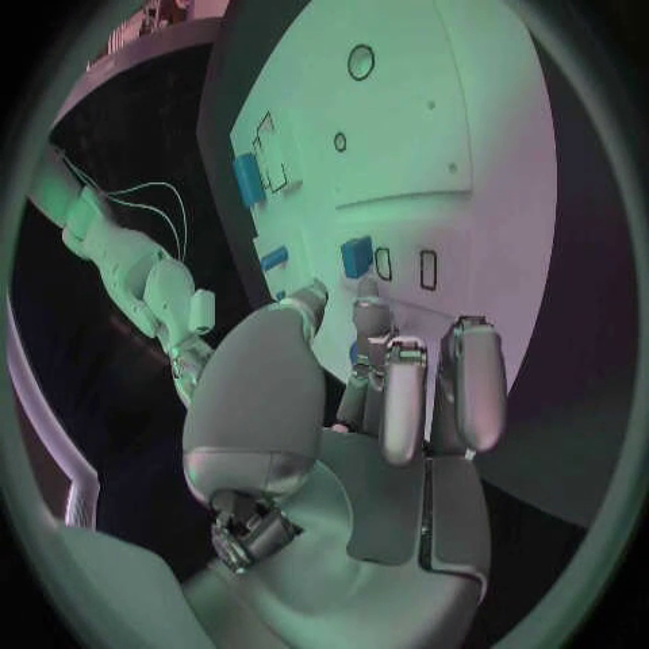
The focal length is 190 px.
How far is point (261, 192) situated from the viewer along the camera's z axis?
0.724ft

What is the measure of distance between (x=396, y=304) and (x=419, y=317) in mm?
23

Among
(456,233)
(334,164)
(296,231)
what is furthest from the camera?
(296,231)

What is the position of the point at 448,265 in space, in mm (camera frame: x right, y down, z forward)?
(81, -31, 105)

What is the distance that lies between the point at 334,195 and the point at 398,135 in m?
0.070

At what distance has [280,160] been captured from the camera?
151 millimetres

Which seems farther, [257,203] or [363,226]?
[257,203]

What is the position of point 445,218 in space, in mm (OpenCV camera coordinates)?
(74, -53, 94)

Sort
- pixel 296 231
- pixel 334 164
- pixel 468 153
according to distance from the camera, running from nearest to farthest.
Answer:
1. pixel 468 153
2. pixel 334 164
3. pixel 296 231

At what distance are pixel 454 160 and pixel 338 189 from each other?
9.2 centimetres

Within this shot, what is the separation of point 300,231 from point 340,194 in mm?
80

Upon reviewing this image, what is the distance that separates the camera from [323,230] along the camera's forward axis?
0.179 meters

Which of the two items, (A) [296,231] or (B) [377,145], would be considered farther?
(A) [296,231]

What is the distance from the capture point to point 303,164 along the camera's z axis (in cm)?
15.5

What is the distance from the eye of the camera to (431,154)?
7.8 cm

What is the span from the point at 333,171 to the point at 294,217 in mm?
84

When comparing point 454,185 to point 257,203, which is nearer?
point 454,185

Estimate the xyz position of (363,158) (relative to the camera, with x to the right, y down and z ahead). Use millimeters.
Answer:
(25, -94, 110)

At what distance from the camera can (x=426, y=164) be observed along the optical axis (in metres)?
0.083

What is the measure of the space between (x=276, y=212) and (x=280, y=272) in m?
0.077

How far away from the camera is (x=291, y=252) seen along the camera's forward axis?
9.39 inches

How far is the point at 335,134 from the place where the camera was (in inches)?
4.49

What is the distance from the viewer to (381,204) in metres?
0.123
